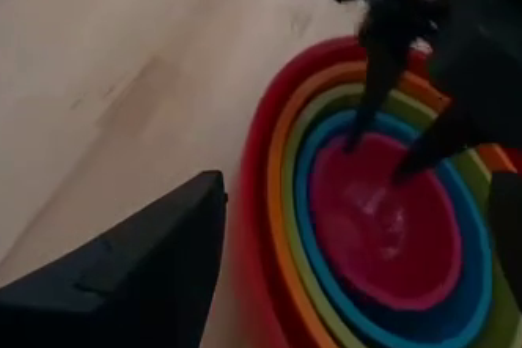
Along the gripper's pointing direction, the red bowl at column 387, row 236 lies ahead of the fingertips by 196 millimeters.
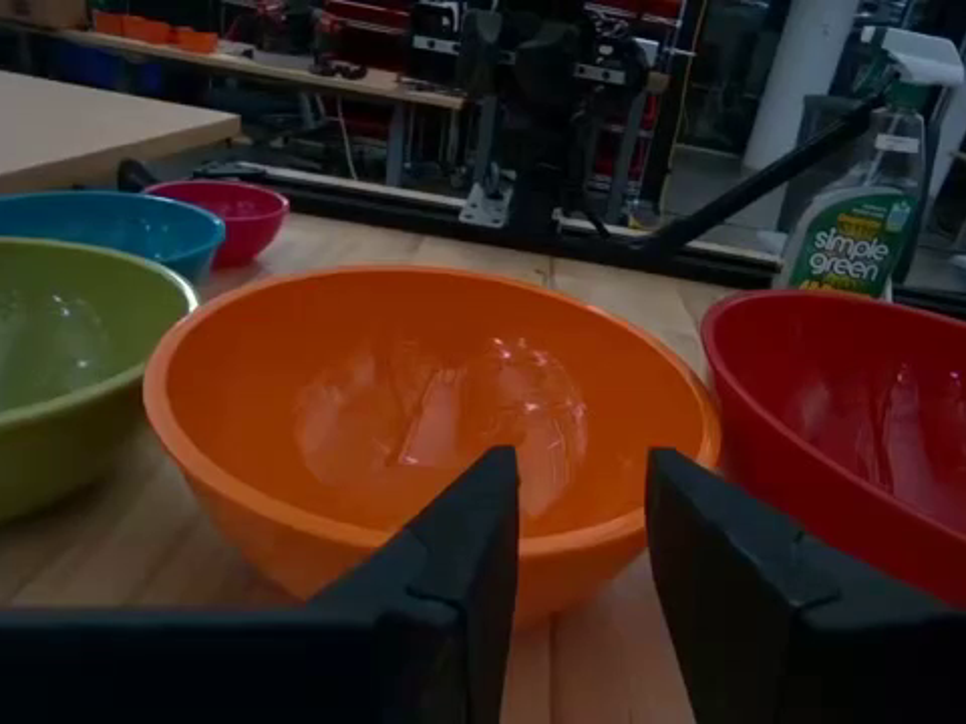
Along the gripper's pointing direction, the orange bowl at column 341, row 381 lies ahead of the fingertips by 215 millimeters.
